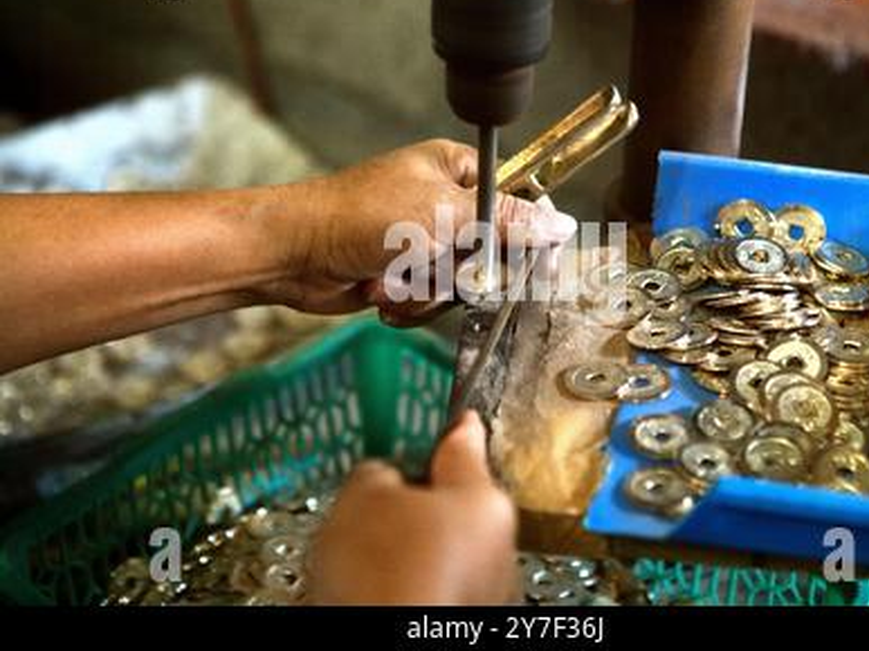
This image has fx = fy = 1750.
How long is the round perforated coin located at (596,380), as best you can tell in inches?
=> close to 1.2 inches
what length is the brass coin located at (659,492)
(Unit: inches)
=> around 1.2 inches
